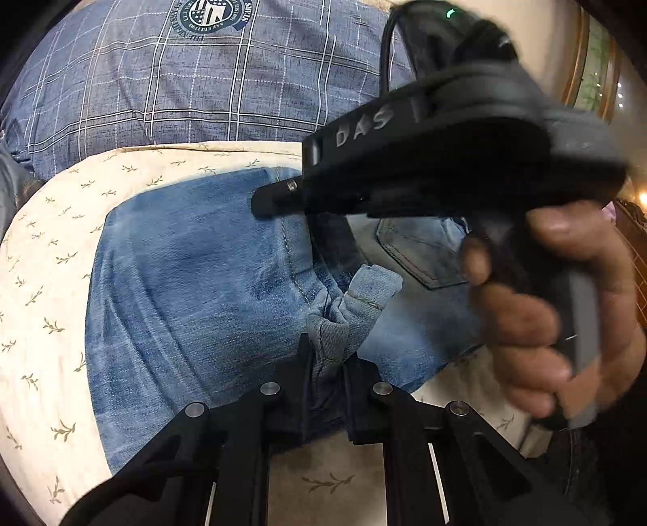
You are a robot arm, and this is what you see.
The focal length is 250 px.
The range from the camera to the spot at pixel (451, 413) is 0.062m.
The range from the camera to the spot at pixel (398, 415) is 0.062m.
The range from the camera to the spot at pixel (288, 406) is 0.071m.
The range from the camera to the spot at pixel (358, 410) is 0.070m.
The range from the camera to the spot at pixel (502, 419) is 0.128m.
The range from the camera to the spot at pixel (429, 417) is 0.063m.
